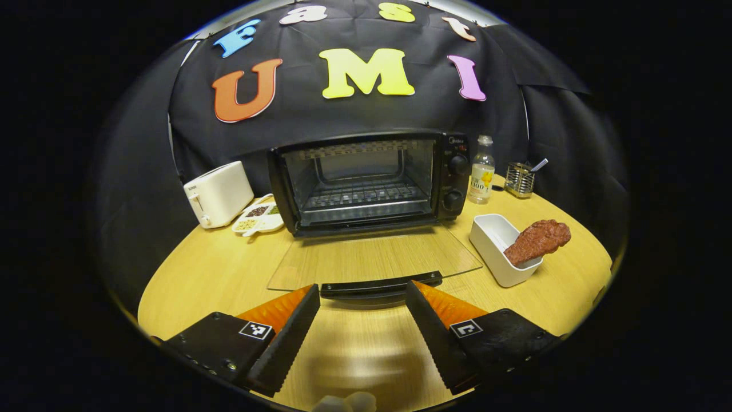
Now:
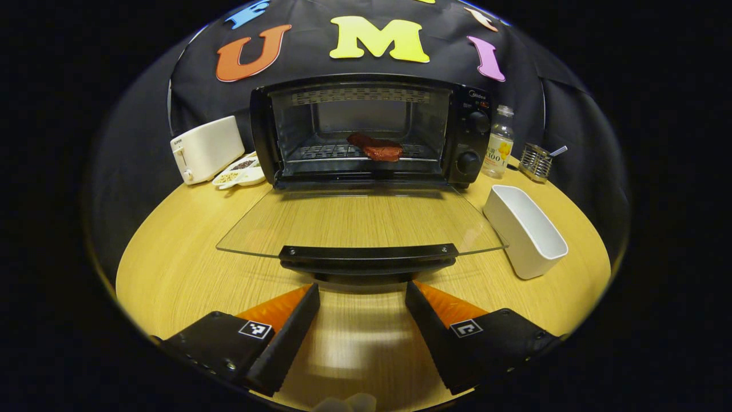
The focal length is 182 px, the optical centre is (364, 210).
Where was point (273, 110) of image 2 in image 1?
[288, 169]
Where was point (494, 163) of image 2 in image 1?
[479, 192]
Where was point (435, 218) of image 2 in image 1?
[429, 250]
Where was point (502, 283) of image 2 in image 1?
[486, 293]
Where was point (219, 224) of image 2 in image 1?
[249, 267]
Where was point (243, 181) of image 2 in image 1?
[262, 228]
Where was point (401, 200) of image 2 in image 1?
[400, 239]
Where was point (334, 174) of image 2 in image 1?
[344, 223]
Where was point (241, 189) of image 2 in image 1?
[261, 235]
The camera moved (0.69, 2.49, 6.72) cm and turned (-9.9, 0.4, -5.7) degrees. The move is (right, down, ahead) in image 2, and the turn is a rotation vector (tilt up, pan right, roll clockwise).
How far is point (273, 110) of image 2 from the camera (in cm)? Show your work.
In image 1: (288, 169)
Lens distortion: too large to triangulate
Estimated depth ~ 21.1 cm
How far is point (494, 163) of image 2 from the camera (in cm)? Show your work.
In image 1: (479, 192)
Lens distortion: too large to triangulate
Estimated depth ~ 31.4 cm
